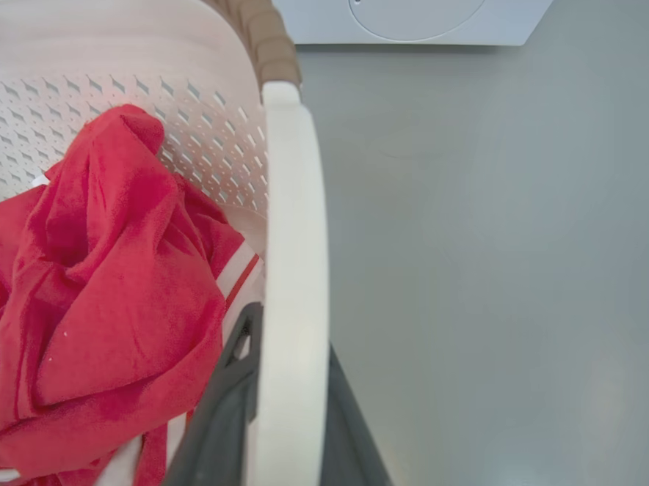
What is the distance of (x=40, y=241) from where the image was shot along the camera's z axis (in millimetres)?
151

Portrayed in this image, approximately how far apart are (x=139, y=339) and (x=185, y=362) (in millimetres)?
20

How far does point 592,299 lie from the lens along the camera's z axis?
11.94 inches

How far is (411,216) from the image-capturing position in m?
0.34

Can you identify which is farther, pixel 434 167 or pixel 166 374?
pixel 434 167

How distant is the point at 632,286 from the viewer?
0.30 m

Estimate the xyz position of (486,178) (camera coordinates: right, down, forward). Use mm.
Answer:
(140, -56, 342)

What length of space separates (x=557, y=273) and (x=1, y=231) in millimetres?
391

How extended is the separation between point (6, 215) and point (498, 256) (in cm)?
35.3

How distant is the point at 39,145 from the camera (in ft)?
0.67

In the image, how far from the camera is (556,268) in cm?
31.6

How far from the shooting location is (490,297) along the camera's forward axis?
0.31 meters

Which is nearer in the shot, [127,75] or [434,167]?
[127,75]

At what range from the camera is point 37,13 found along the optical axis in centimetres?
14.8

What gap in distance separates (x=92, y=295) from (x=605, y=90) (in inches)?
16.63

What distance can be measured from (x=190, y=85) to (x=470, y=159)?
0.26 meters

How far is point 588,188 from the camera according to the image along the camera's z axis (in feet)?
1.08

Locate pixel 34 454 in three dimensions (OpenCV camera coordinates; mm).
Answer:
(-121, 89, 125)

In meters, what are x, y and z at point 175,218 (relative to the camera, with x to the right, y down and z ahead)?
(-0.069, -0.012, 0.161)

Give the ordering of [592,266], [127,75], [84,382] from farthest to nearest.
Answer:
[592,266] → [127,75] → [84,382]

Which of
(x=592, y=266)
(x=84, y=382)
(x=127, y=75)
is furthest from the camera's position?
(x=592, y=266)

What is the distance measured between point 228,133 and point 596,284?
305 mm

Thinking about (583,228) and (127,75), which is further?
(583,228)
